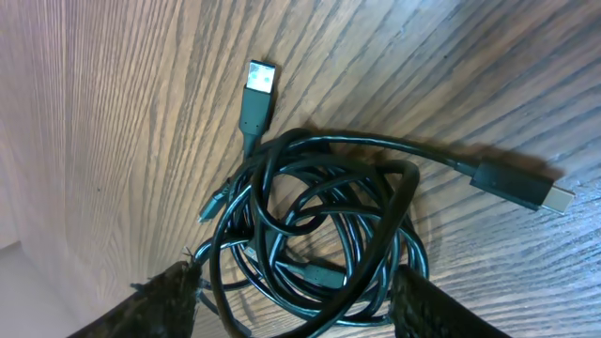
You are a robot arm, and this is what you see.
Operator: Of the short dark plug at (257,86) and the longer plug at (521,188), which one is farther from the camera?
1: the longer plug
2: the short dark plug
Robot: 2
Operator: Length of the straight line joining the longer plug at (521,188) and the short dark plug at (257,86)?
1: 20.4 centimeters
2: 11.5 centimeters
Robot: 2
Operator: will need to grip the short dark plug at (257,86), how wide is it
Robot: 1.4 centimeters.
